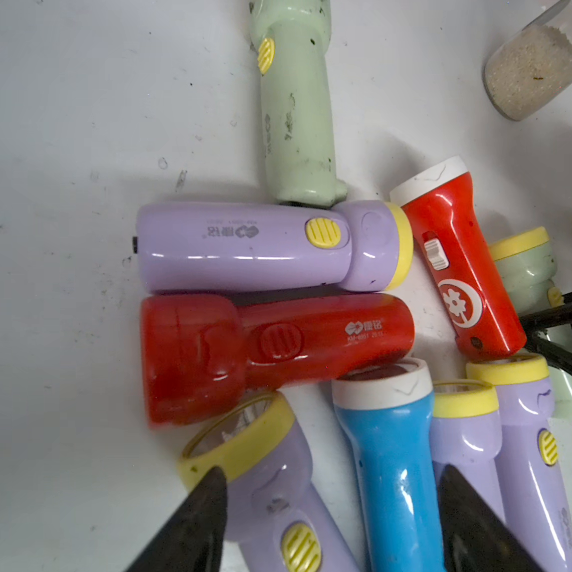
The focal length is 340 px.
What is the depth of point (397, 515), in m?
0.148
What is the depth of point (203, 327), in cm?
11.6
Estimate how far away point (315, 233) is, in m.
0.147
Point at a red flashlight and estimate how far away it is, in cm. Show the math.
Position in the image: (434, 197)
Edge pixels: (423, 171), (508, 356)
Size in pixels = sqrt((508 - 423)**2 + (356 - 171)**2) = 204 px
True size ~ 11.5 cm
Distance = focal length * true size / size in pixels = 340 * 11.5 / 204 = 19.2 cm
